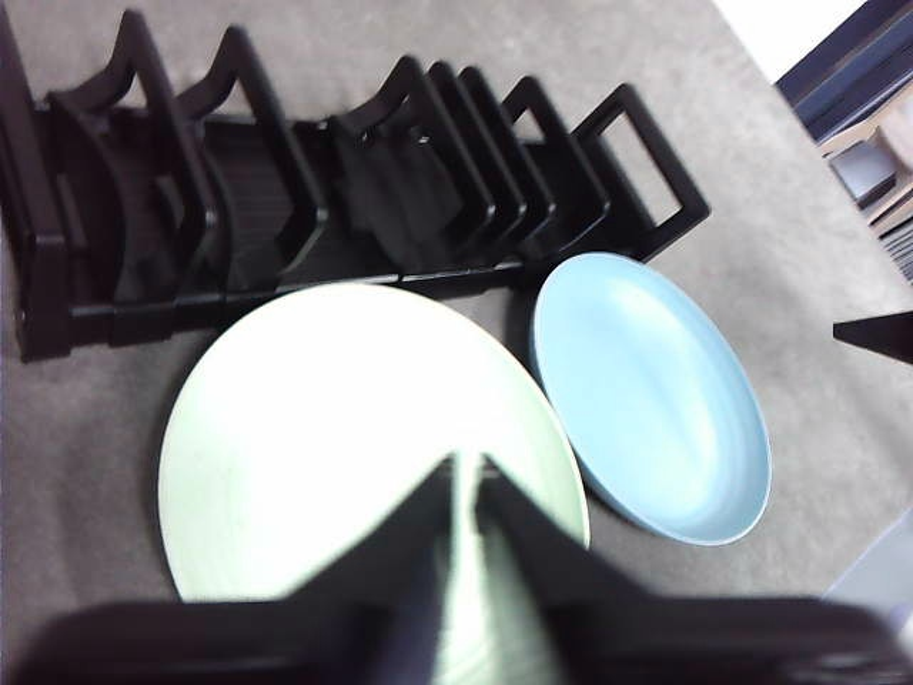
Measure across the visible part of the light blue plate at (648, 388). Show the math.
True size ≈ 19.7 cm
Opposite edges: (586, 255), (720, 543)
Size in the image = √((720 − 586)² + (543 − 255)²) = 318 px
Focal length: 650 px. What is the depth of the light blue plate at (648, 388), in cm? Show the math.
Distance = focal length × true size ÷ size in the image = 650 × 19.7 ÷ 318 = 40.3 cm
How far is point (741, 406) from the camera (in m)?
0.464
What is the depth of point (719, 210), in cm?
63.9
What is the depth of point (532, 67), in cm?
57.3
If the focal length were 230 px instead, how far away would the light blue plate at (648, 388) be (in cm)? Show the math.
Distance = focal length × true size ÷ size in the image = 230 × 19.7 ÷ 318 = 14.2 cm
